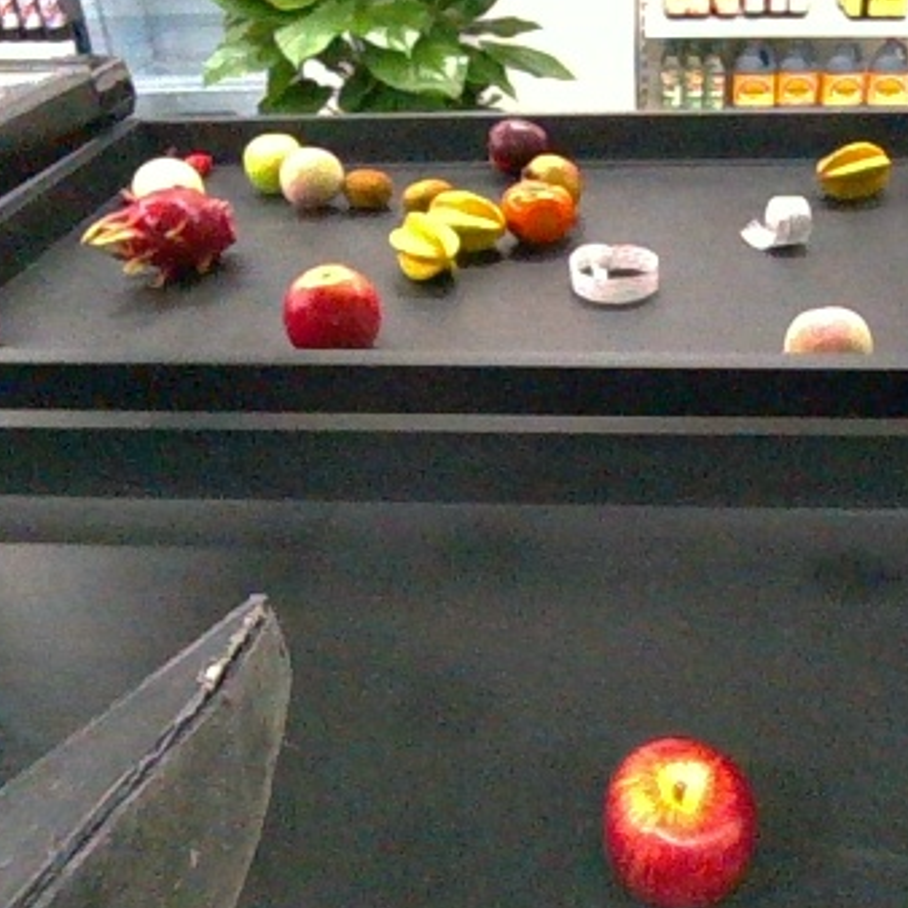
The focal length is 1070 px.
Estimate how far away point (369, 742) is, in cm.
64.1
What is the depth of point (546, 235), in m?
1.26
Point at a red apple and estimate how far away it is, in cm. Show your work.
Pixel: (681, 823)
Endpoints: (605, 824), (756, 824)
Apparent span = 756 - 605 = 151 px
Actual span ≈ 7.5 cm
Distance from the camera = focal length × actual span / apparent span = 1070 × 7.5 / 151 = 53.1 cm
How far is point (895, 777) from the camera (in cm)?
61.3
